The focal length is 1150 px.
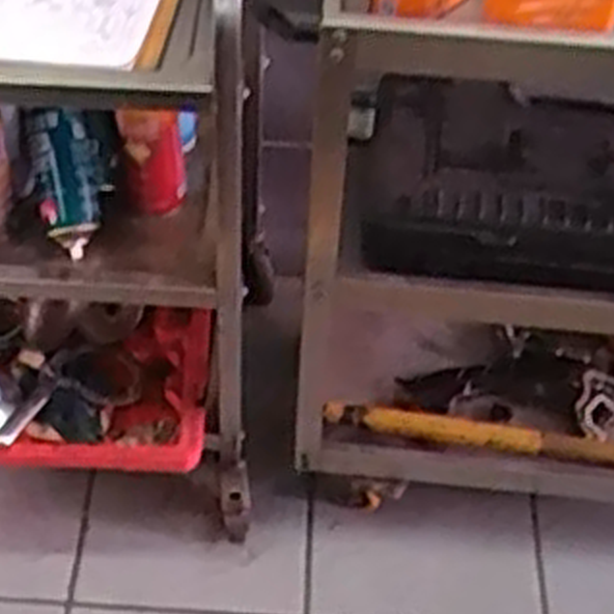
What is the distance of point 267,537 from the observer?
1576mm

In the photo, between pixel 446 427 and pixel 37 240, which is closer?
pixel 37 240

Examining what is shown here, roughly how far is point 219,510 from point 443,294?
1.575ft

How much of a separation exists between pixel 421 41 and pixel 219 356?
536 millimetres

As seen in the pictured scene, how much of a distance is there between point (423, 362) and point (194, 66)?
2.375 feet

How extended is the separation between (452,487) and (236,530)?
11.74 inches

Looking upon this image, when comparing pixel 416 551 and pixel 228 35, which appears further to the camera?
pixel 416 551

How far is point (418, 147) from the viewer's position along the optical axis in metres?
1.30

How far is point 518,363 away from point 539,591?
1.011 ft

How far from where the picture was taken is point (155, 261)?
1331 mm

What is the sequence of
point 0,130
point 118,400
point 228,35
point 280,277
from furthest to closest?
point 280,277 > point 118,400 > point 0,130 > point 228,35

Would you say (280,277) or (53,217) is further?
(280,277)

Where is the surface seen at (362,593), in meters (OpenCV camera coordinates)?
(0.072, 0.378, 1.541)

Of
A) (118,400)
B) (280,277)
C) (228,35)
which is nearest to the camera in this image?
(228,35)

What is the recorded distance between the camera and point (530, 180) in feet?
4.17

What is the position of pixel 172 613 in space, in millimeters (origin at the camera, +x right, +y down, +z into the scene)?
(-176, 400, 1512)

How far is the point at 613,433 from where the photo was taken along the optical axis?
1.61m

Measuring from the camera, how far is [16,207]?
4.338 ft

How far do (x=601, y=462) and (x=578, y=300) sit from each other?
35.8 centimetres

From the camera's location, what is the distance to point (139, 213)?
1.36 meters

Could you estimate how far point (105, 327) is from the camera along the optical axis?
62.30 inches

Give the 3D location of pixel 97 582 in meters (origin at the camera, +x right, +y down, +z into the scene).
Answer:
(-0.279, 0.366, 1.534)

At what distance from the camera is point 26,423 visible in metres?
1.44
